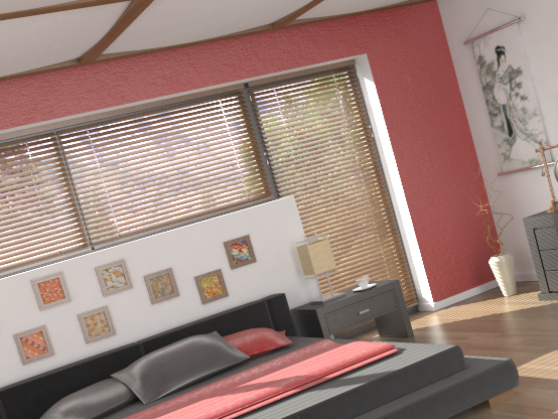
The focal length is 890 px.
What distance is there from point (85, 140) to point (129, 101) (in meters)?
0.42

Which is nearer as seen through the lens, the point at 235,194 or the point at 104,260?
the point at 104,260

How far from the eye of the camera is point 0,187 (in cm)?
600

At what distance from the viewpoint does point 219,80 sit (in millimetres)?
6484

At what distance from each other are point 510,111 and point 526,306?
160 cm

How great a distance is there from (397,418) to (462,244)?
11.7 ft

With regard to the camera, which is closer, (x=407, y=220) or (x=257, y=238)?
(x=257, y=238)

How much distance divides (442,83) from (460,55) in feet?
0.84

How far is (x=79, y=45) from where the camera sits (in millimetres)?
5218

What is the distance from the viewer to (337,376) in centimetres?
433

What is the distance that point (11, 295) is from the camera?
562cm

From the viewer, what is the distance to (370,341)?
472 centimetres

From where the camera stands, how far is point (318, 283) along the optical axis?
630 cm

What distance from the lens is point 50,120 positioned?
5.97 meters

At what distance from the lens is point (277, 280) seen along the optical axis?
641cm

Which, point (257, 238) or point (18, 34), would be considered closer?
point (18, 34)

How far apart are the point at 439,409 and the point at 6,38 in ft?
9.07

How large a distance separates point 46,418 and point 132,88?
2345mm

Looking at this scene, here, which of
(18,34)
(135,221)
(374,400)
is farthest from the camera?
(135,221)

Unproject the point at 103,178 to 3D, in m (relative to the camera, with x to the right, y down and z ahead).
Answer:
(-1.21, -0.21, 6.29)

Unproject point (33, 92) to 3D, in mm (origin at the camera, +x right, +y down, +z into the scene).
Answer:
(-1575, -748, 5921)

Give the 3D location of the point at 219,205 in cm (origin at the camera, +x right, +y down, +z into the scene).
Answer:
(-44, -2, 659)

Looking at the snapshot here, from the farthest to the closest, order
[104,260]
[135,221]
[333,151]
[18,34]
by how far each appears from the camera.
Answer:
[333,151] > [135,221] > [104,260] > [18,34]
